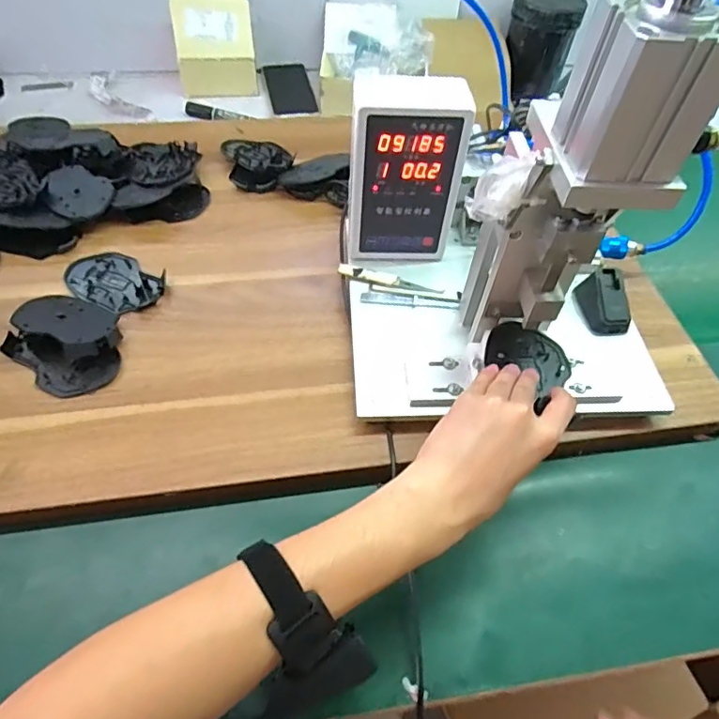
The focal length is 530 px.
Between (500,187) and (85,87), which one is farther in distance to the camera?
(85,87)

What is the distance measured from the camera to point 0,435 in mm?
473

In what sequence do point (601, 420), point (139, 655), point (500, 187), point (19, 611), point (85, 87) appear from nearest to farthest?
point (139, 655) < point (500, 187) < point (19, 611) < point (601, 420) < point (85, 87)

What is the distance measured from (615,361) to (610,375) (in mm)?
23

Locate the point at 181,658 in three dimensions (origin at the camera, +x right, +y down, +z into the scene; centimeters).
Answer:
(-9.6, 16.1, 28.4)

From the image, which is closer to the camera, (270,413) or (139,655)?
(139,655)

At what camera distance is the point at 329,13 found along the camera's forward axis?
2.818 feet

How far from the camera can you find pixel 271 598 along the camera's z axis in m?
0.309

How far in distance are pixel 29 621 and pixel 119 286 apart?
33.4cm

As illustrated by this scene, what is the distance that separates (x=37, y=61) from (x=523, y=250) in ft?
3.143

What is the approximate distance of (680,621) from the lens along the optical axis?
437 millimetres

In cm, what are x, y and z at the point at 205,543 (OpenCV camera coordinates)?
(-13.4, 16.0, 45.8)

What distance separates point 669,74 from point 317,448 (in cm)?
37.1

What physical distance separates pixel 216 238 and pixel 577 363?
17.46 inches

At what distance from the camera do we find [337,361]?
0.544 m

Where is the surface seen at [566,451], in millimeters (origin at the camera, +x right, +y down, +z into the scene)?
(202, 90, 514)

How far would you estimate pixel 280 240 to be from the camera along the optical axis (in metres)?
0.655

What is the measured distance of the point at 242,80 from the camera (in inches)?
34.65

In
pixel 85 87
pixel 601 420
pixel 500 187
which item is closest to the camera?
pixel 500 187

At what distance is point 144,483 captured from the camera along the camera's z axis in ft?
1.518

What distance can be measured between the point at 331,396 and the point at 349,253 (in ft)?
0.578

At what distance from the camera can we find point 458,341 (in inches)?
20.70
